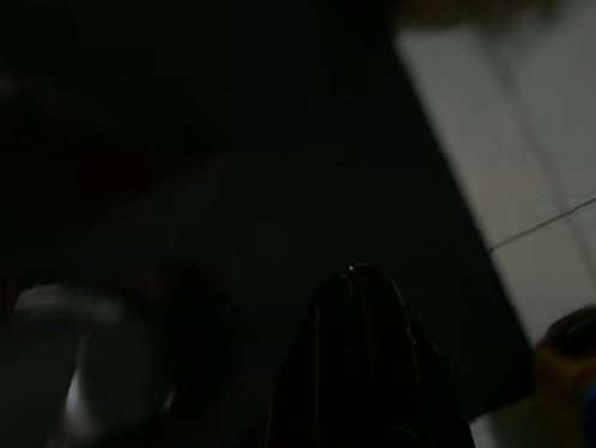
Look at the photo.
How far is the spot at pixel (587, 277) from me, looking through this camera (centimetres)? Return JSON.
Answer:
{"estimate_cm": 68.6}
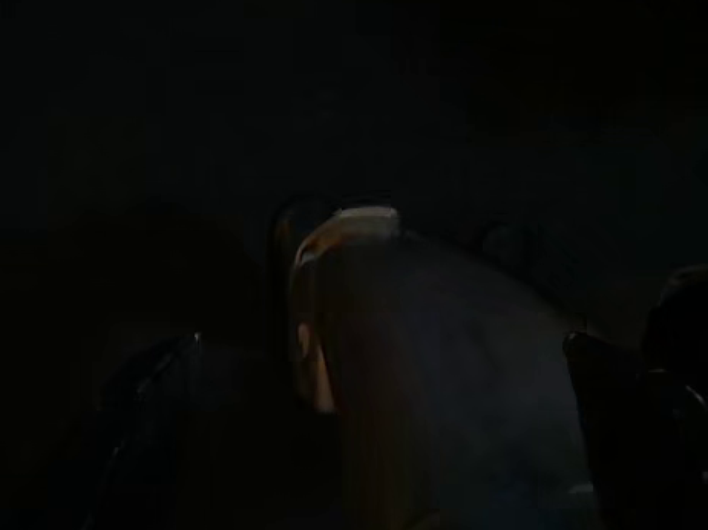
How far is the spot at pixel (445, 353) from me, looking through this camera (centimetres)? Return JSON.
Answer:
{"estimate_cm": 15.6}
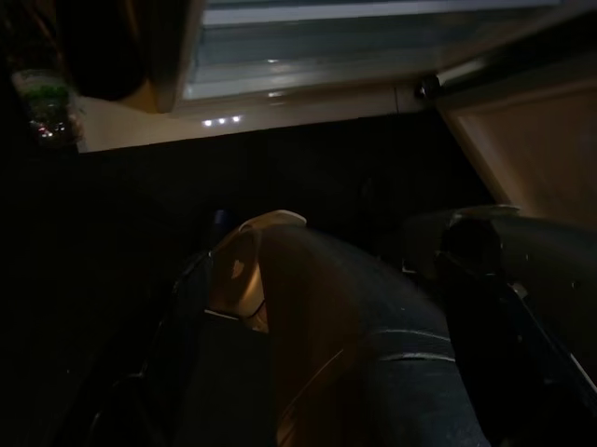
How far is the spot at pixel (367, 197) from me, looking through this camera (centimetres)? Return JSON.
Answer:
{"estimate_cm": 77.2}
